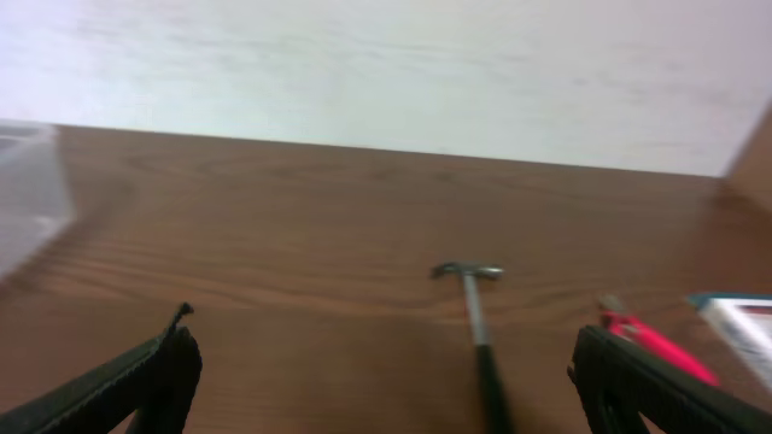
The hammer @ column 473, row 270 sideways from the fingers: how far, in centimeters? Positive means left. -8.6
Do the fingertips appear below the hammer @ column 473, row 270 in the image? yes
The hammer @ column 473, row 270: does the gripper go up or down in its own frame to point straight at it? down
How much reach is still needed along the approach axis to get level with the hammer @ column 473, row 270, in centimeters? 24.8
